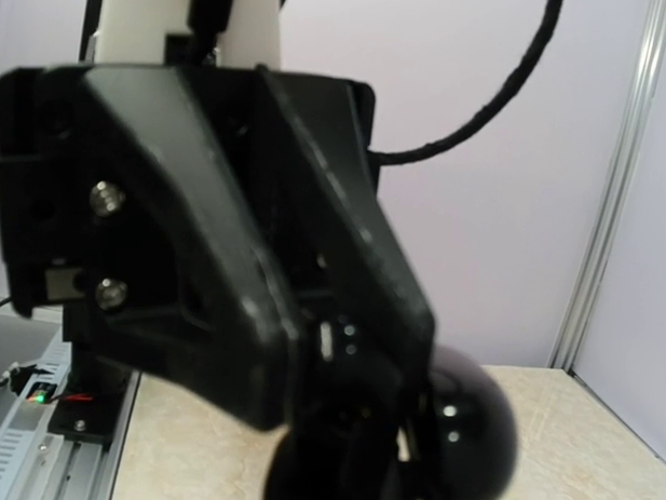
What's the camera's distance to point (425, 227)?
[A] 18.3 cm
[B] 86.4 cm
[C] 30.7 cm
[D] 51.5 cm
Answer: B
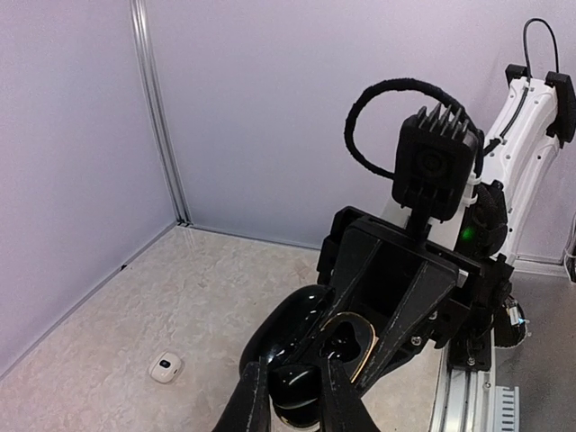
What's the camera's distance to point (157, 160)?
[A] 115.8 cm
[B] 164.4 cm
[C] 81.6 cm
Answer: C
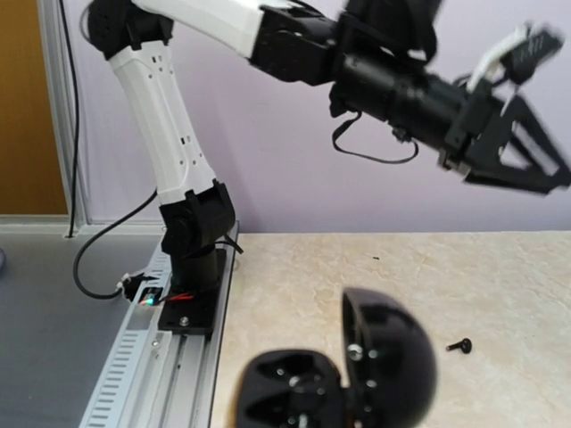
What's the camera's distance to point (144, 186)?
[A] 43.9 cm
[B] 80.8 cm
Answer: B
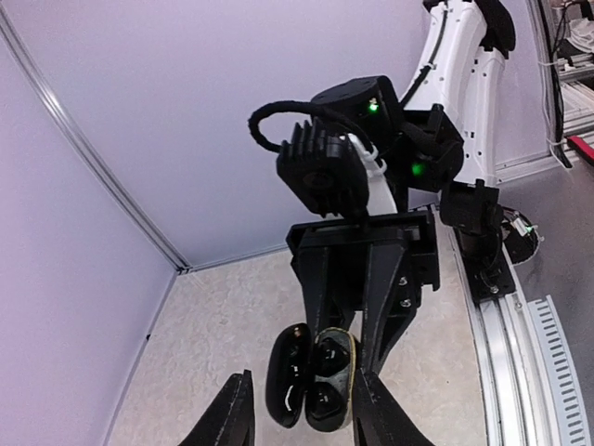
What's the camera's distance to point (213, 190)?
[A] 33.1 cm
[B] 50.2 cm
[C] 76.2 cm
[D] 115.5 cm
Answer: C
